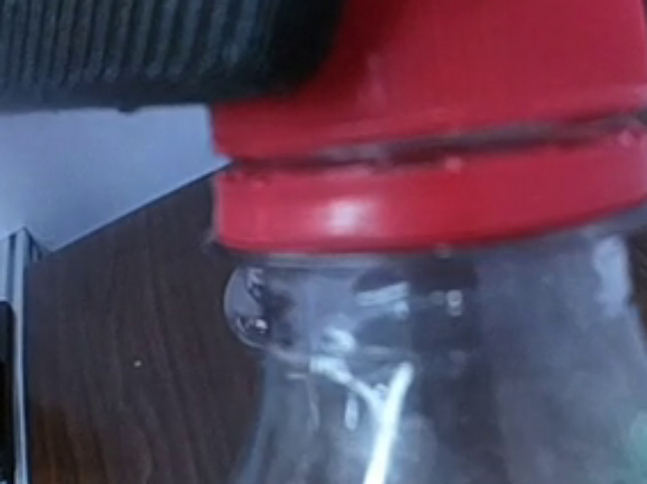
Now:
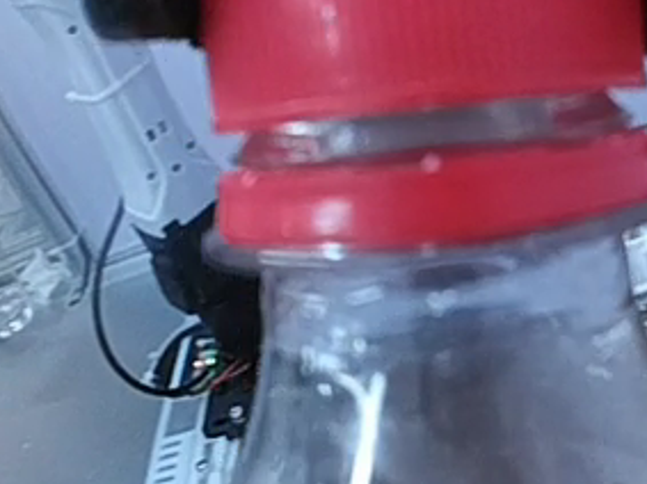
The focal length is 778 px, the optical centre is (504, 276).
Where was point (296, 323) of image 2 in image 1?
moved
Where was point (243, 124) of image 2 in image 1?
moved
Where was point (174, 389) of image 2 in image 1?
out of view
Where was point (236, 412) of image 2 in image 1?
out of view
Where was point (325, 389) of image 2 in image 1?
moved
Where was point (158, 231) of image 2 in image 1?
out of view
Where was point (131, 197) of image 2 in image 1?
out of view
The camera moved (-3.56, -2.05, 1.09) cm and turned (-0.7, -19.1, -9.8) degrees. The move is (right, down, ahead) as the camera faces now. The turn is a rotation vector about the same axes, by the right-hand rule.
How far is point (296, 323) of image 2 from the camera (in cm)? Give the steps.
Same point in image 1: it moved, so can't triangulate
Estimated depth ~ 6.0 cm
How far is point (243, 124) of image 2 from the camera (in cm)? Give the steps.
Same point in image 1: it moved, so can't triangulate
Estimated depth ~ 5.5 cm
